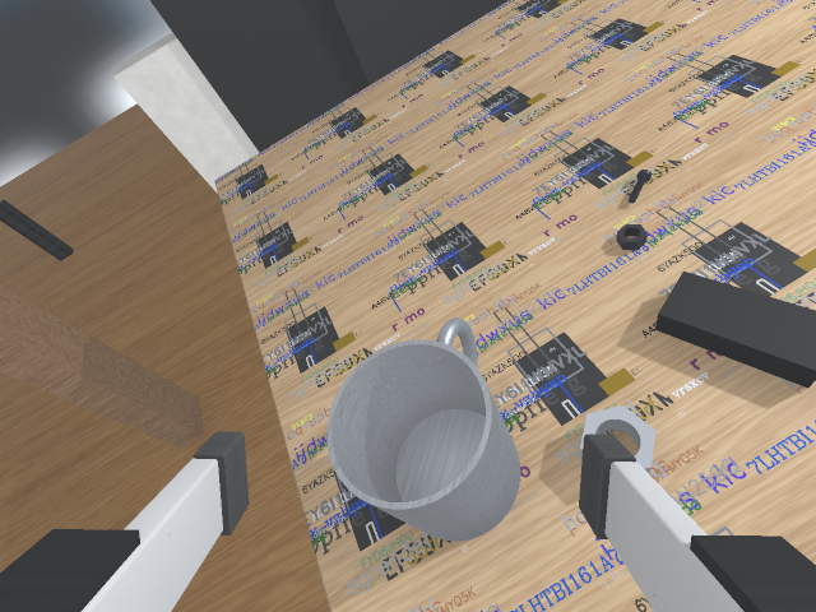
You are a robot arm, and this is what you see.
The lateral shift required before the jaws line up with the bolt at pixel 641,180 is 19.9 centimetres right.
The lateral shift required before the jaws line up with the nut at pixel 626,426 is 13.3 centimetres right.
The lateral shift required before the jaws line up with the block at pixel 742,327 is 20.6 centimetres right.
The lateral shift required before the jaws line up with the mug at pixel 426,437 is 1.0 centimetres right.
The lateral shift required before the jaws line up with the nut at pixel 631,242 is 17.3 centimetres right.
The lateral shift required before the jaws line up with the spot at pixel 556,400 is 10.1 centimetres right.
